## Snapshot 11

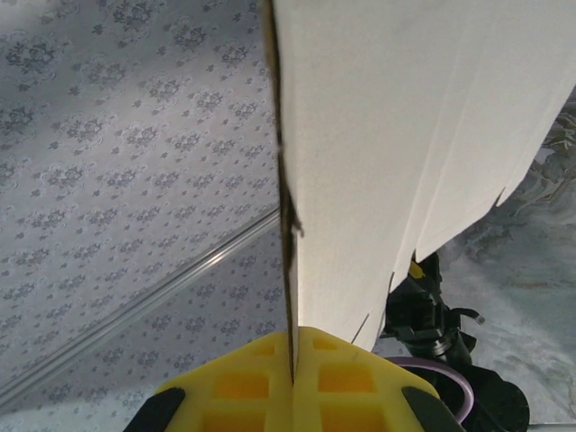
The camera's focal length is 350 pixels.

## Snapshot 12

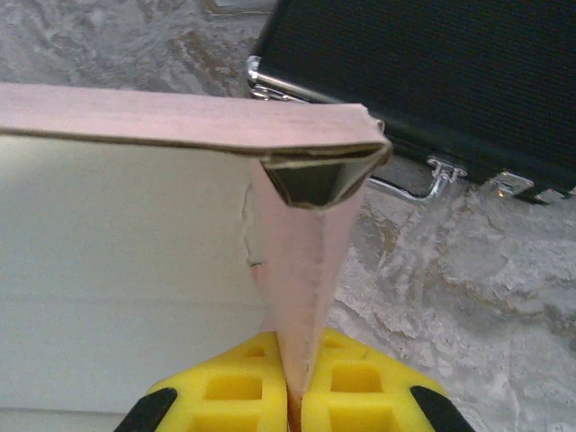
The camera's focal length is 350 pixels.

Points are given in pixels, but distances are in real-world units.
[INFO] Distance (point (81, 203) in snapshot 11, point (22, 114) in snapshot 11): 18.1 centimeters.
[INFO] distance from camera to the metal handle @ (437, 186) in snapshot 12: 31.1 centimeters.
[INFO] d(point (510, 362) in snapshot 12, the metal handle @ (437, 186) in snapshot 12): 16.2 centimeters.
